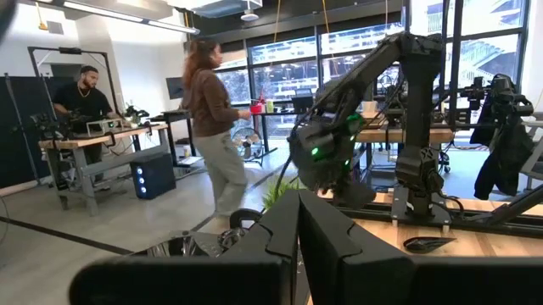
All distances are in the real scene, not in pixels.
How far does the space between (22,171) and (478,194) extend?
222.22 inches

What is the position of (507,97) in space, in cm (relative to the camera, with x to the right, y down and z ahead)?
(136.6, -34.0, 158.2)

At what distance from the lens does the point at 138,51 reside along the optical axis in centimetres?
461.0

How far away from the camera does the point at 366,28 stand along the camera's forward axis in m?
4.46

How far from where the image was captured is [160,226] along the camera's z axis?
2.71 meters

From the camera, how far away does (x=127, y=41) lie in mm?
4463

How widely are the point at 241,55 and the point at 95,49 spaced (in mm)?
2416

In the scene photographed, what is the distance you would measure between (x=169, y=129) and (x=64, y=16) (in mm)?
2617

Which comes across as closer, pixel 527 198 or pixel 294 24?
pixel 527 198

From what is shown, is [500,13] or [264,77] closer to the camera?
[500,13]

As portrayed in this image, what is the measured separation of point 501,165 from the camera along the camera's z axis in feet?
6.36

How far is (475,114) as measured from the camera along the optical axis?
7.599ft

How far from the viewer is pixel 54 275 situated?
206.0cm

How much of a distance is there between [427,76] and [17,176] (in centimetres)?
533.7

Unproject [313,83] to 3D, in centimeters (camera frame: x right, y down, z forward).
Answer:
(71.7, -128.2, 489.9)

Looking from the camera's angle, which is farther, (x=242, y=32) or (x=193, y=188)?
(x=242, y=32)

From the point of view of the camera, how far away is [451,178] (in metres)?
2.97

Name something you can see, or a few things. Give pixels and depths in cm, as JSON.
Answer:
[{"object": "person", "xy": [212, 110], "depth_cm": 192.8}]
